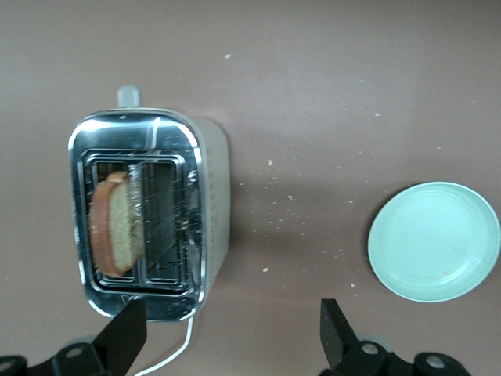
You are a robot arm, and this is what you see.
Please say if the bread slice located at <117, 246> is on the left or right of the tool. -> Left.
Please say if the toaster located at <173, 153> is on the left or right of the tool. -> Left.
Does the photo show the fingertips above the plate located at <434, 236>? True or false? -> False.
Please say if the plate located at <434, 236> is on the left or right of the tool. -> Right.
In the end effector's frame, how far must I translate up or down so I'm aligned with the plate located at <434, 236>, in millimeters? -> Down by 39 millimeters.
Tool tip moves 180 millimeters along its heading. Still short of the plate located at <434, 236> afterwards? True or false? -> True.
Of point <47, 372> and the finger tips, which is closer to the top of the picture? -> The finger tips.
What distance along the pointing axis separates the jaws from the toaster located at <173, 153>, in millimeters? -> 161 millimeters.
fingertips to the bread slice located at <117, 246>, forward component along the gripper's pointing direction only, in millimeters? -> 144 millimeters.
